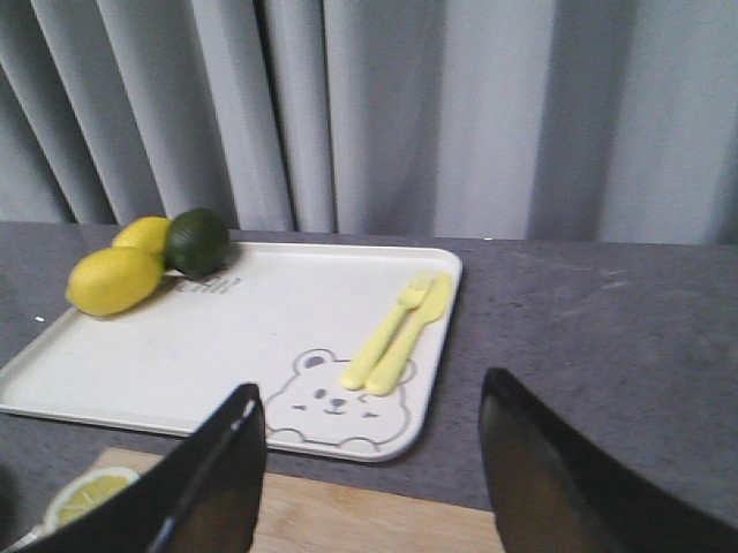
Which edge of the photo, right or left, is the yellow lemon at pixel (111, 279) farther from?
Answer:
Right
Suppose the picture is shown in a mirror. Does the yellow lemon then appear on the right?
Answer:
Yes
